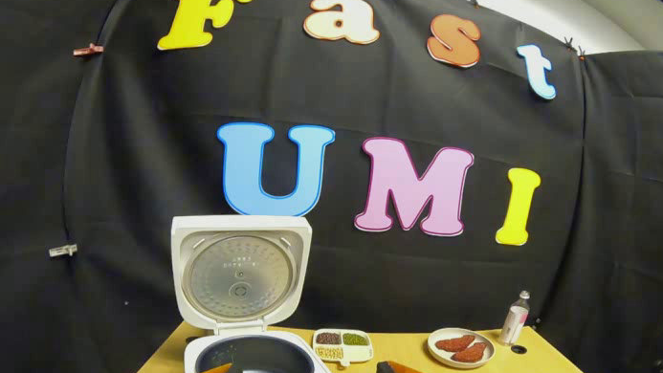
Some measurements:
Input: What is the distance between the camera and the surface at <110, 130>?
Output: Depth: 75.6cm.
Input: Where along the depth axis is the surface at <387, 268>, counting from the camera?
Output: 87.5cm or so.
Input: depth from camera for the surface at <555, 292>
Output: It's 95.8cm away.
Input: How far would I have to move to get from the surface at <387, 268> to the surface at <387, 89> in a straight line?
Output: My estimate is 60.3cm.
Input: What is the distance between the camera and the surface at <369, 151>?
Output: Close to 85.4cm.
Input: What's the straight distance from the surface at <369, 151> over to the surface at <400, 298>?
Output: Roughly 52.0cm in a straight line.
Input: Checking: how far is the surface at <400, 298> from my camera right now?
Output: The depth is 88.3cm.
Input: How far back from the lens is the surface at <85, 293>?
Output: The depth is 68.9cm.
